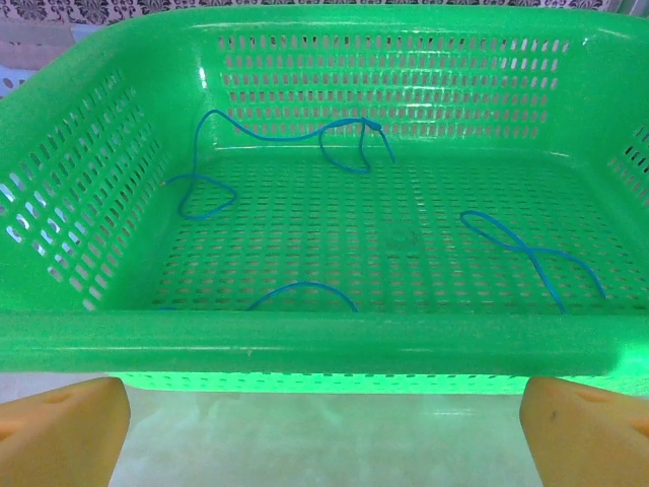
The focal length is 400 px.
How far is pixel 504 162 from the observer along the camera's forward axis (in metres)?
0.30

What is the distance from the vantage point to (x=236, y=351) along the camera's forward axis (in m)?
0.10

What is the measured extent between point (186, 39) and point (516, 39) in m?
0.22

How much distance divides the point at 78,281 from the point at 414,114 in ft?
0.79

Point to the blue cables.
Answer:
(355, 124)

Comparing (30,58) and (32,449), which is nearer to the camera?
(32,449)

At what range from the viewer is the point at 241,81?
0.925 feet

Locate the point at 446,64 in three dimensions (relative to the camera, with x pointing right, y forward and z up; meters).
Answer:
(0.084, 0.273, 0.126)

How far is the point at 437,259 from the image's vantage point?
0.23 metres

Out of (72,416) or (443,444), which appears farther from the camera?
(443,444)

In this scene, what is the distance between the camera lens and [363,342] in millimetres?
97

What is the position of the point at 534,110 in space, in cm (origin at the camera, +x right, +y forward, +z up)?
(15.2, 28.7, 10.0)

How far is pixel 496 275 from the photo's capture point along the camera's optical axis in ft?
0.74

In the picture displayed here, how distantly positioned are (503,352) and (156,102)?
0.25 m

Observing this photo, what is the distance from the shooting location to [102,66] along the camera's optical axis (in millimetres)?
216

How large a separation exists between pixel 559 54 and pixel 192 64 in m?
0.25

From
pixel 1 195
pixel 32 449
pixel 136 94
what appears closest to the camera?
pixel 32 449

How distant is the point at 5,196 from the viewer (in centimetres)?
15.7
